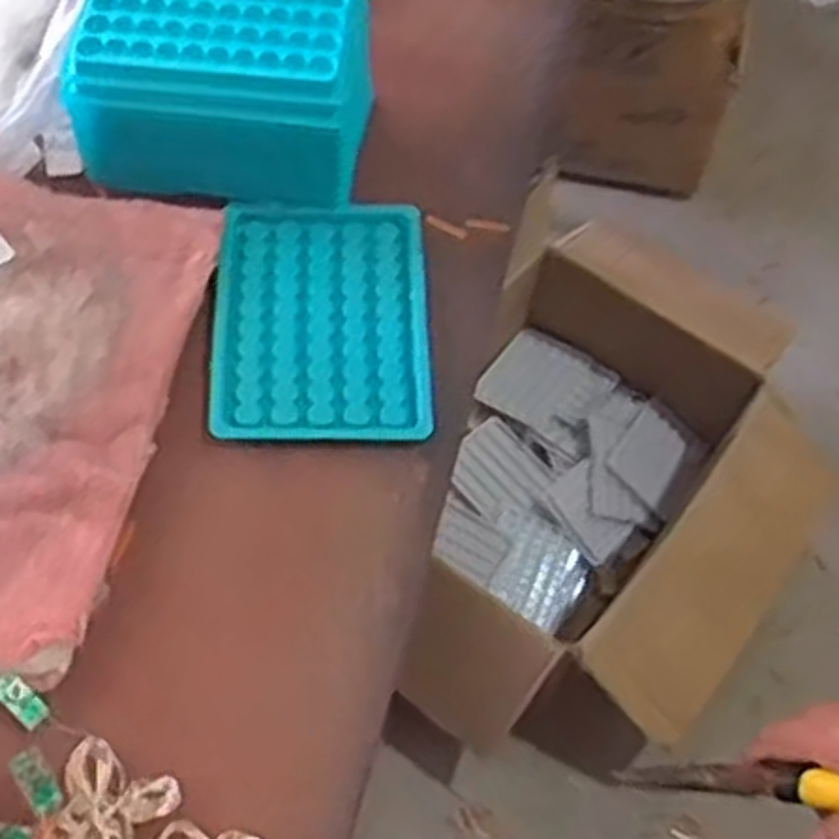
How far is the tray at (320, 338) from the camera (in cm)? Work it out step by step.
Endpoints: (316, 208), (316, 443)
Real size ~ 10.7 cm
Apparent size = 443 - 208 = 235 px
Focal length ~ 1160 px
Depth = focal length * real size / apparent size = 1160 * 10.7 / 235 = 52.8 cm
